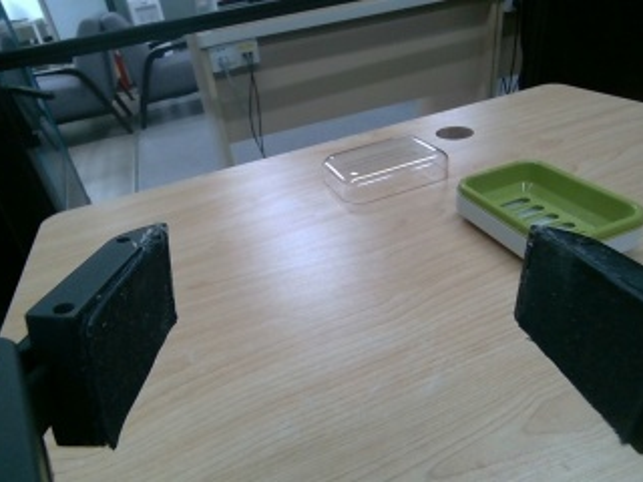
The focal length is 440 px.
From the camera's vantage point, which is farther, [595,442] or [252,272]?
[252,272]

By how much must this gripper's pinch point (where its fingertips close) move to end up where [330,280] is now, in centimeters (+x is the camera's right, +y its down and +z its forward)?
(0.3, 3.3, 28.2)

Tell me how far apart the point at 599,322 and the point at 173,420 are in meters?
0.280

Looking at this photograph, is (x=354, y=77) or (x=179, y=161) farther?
(x=179, y=161)

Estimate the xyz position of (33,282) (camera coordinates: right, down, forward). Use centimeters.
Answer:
(-31.6, 4.5, 46.0)

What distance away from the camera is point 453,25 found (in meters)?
1.444

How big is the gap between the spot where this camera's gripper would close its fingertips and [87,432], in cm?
6.7

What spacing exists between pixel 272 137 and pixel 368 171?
39.16 inches

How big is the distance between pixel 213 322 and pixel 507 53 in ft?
5.003

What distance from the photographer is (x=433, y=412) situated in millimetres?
272

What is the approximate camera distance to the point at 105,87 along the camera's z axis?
243.5 centimetres

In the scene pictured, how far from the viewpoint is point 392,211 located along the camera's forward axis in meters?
0.477

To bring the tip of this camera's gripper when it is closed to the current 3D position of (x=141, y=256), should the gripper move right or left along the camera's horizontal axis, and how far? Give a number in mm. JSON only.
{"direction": "left", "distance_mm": 40}

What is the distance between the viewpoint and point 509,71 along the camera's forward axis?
5.047 feet

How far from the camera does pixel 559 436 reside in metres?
0.249

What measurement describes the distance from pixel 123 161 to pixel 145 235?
8.584ft

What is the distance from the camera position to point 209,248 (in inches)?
18.38

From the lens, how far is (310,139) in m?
1.505

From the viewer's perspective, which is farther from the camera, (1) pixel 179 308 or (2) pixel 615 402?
(1) pixel 179 308

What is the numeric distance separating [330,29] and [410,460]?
1.344 metres

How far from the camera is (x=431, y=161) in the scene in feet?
1.756

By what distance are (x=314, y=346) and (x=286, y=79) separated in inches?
47.69

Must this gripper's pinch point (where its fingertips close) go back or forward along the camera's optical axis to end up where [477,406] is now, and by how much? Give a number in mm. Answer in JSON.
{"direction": "forward", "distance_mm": 160}

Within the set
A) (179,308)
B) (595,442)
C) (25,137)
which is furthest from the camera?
(25,137)

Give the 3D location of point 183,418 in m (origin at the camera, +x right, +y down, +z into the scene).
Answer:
(-0.094, 0.121, 0.291)

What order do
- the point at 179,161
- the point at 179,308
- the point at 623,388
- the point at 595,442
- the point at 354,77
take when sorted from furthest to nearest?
the point at 179,161 → the point at 354,77 → the point at 179,308 → the point at 595,442 → the point at 623,388

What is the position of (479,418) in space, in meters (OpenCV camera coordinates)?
(0.094, 0.107, 0.265)
